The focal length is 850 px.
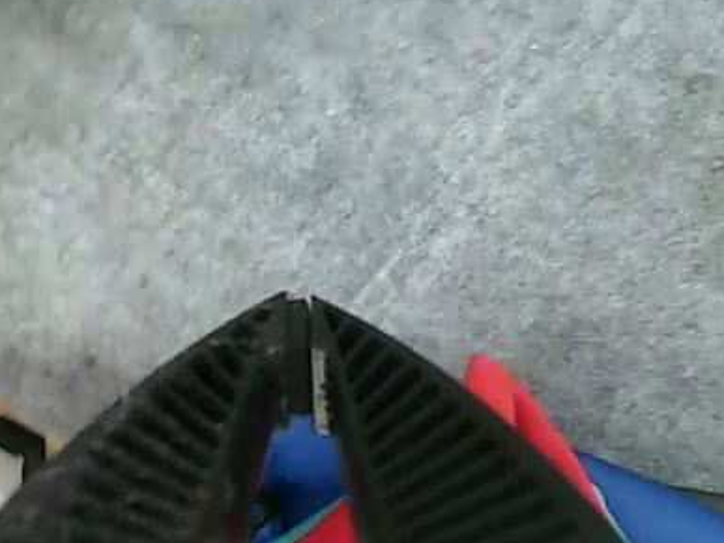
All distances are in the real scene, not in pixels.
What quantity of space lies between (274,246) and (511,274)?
2.35 inches

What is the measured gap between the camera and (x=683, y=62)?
18.9 centimetres

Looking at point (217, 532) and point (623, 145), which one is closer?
point (217, 532)

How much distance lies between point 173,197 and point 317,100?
0.042 metres

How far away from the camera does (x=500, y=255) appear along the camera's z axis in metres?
0.211

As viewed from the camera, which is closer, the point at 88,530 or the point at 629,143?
the point at 88,530

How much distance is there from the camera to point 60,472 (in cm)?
9.6

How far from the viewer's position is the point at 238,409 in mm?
106

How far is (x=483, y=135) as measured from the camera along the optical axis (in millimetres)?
197

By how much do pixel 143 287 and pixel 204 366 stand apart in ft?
0.343

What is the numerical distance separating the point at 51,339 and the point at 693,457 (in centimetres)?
17.6

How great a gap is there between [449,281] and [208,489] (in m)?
0.127

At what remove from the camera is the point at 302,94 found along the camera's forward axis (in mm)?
191

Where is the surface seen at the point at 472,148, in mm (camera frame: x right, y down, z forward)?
(26, -29, 198)

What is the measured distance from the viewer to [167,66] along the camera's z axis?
18.6 centimetres

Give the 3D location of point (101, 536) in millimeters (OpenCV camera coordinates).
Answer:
(-26, 27, 88)

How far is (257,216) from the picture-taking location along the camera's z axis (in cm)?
20.4

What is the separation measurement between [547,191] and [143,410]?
127 mm

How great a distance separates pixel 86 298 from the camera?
0.704 feet

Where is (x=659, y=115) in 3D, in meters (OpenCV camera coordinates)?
(0.069, -0.036, 0.195)

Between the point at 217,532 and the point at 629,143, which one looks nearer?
the point at 217,532
